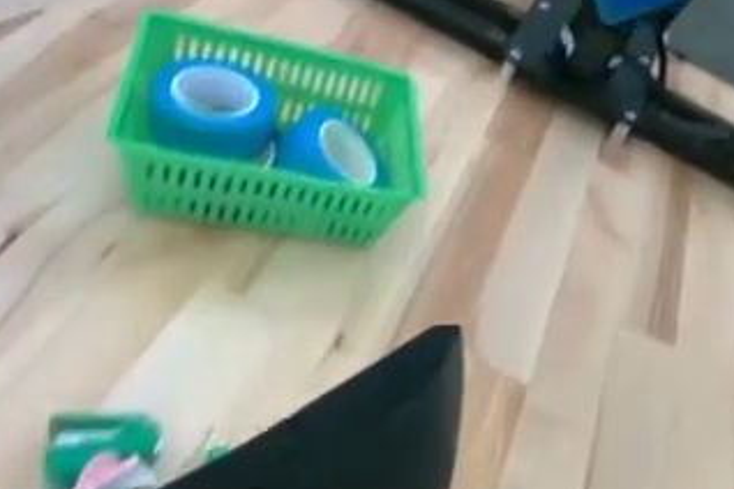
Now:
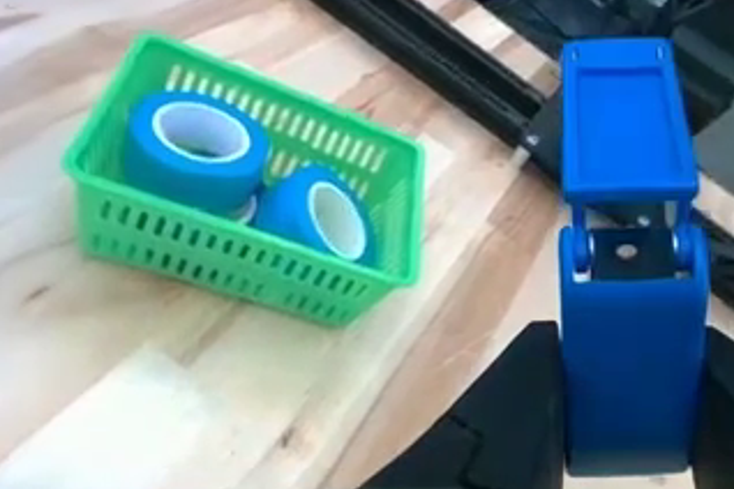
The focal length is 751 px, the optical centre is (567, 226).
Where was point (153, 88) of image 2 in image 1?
[165, 59]
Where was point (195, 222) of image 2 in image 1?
[227, 171]
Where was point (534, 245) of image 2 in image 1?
[532, 149]
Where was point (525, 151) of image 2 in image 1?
[511, 65]
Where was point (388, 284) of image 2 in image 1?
[404, 201]
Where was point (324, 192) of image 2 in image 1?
[332, 129]
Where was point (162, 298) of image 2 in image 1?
[211, 242]
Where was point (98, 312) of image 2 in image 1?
[160, 260]
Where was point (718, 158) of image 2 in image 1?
[716, 45]
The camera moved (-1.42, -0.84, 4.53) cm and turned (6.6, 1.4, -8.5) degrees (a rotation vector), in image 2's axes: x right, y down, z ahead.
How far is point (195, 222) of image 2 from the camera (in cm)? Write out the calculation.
Match in image 1: (227, 171)
Lens distortion: small
Without the rotation = (227, 171) rotated by (-6.6, -1.4, 8.5) degrees = (212, 206)
Shift in x = 212 − 195 = 17 px
Pixels from centre = 212 − 567 = -355 px
Depth = (focal length × move right − pixels from centre × move ahead) ÷ shift = (751 × (-1.42) − (-355) × 4.53) ÷ 17 = (-1066.42 − (-1608.15)) ÷ 17 = 541.73 ÷ 17 = 31.9 cm
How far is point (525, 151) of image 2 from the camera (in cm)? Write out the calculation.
Match in image 1: (511, 65)
Lens distortion: small
Without the rotation = (511, 65) rotated by (-6.6, -1.4, 8.5) degrees = (511, 145)
Shift in x = 511 − 525 = -14 px
Pixels from centre = 511 − 567 = -56 px
Depth = (focal length × move right − pixels from centre × move ahead) ÷ shift = (751 × (-1.42) − (-56) × 4.53) ÷ (-14) = (-1066.42 − (-253.68)) ÷ (-14) = -812.74 ÷ (-14) = 58.1 cm
